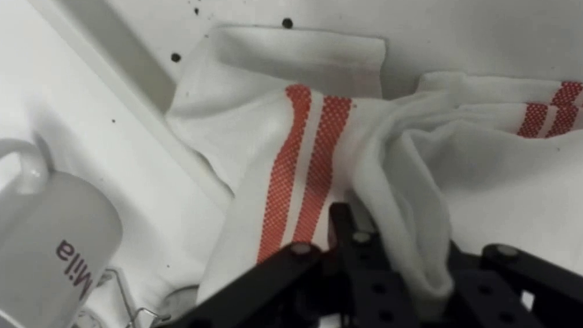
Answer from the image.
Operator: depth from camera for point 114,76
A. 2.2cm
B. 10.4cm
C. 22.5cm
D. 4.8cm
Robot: C
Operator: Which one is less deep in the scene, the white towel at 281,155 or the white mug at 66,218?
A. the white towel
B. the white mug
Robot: A
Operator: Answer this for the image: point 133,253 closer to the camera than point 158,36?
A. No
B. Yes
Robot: A
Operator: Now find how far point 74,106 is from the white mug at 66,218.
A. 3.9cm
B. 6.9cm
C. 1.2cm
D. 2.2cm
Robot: B
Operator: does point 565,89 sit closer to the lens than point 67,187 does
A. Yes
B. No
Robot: A
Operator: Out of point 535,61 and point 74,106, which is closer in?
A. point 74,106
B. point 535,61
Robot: B
